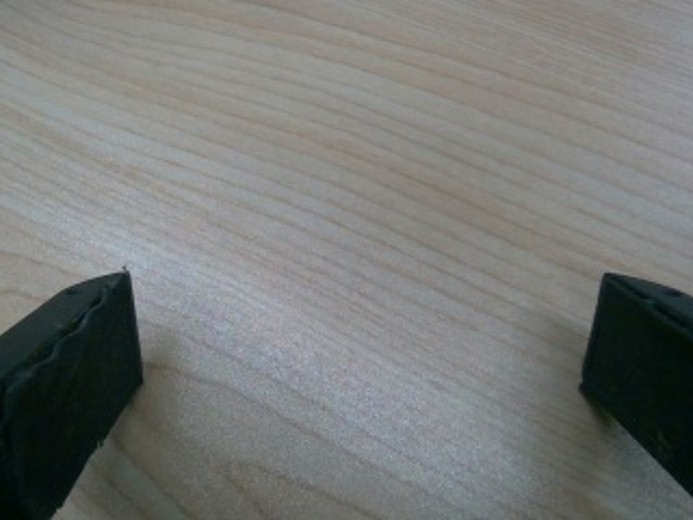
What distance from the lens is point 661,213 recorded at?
0.116 m

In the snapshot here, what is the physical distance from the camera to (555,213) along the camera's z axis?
0.377 ft

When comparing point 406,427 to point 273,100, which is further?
point 273,100

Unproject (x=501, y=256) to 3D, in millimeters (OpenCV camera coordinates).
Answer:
(35, -1, 109)

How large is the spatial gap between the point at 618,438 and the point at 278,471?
0.065 m

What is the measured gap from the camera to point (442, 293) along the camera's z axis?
0.341 ft

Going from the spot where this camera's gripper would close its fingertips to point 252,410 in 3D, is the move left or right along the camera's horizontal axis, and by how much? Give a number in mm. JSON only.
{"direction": "left", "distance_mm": 21}

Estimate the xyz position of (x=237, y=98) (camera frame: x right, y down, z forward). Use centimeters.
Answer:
(-3.0, -4.5, 12.8)

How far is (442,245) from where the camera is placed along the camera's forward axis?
11.0 centimetres

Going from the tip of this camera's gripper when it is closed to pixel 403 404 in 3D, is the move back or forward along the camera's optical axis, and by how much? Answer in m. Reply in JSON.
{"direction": "back", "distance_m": 0.020}

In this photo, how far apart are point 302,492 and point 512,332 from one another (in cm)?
5.3

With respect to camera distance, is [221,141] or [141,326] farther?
[221,141]

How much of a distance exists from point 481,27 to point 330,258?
0.303 feet

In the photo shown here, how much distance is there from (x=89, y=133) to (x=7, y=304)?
4.9 cm

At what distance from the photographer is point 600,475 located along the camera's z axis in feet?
0.291

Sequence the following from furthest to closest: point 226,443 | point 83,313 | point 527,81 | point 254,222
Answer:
point 527,81 > point 254,222 > point 226,443 > point 83,313

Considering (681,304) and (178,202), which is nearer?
(681,304)

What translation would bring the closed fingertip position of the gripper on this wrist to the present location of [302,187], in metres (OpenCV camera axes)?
(-0.013, -0.024, 0.003)

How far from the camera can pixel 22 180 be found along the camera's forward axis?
0.370 feet

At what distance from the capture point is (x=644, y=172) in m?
0.122

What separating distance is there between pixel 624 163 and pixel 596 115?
1.6cm

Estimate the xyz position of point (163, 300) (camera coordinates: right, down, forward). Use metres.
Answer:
(-0.040, 0.009, 0.100)

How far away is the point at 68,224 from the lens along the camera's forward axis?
108 mm

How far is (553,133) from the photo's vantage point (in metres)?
0.126

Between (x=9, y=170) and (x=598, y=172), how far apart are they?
0.149 meters

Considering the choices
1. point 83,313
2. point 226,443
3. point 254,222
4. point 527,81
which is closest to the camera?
point 83,313

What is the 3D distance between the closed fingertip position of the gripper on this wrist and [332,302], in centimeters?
1.2
